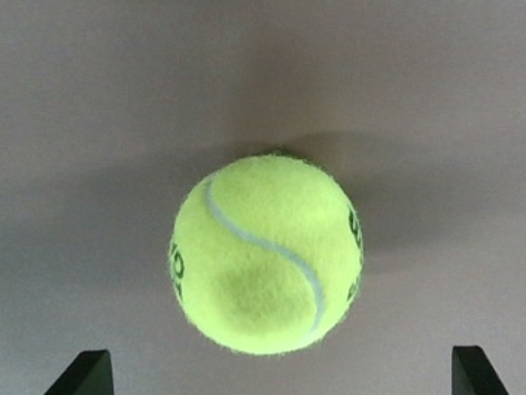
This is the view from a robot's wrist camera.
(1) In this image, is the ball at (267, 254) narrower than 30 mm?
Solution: no
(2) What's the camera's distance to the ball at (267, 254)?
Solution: ~175 mm
